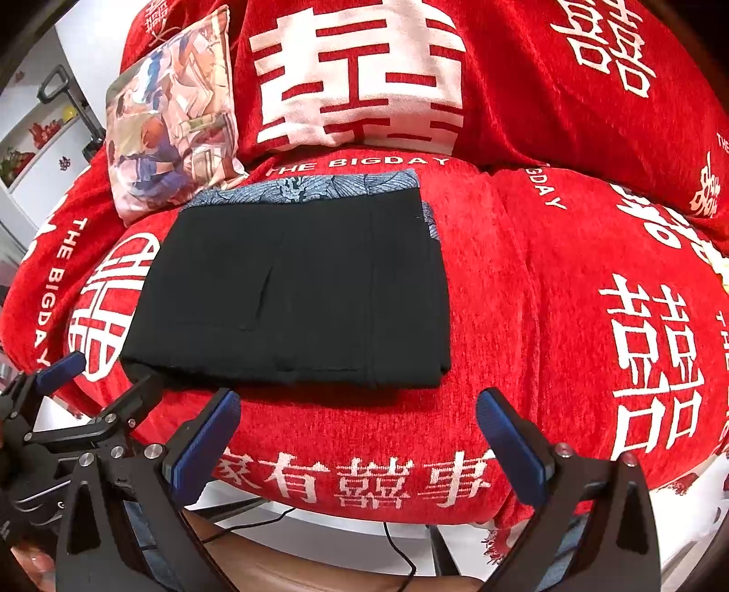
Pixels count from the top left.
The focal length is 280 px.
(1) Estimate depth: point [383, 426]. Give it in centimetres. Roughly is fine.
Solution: 21 cm.
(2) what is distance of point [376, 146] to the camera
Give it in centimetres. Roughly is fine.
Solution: 44 cm.
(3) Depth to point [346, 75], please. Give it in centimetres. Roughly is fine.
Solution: 33 cm.
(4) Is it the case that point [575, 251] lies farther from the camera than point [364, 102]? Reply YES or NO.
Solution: NO.
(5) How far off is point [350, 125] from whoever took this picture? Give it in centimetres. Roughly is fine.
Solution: 39 cm.
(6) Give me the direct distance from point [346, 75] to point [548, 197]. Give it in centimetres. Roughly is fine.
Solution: 37 cm.
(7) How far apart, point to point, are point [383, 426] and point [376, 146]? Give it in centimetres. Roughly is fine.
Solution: 45 cm.
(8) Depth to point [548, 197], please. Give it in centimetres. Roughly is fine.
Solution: 33 cm.
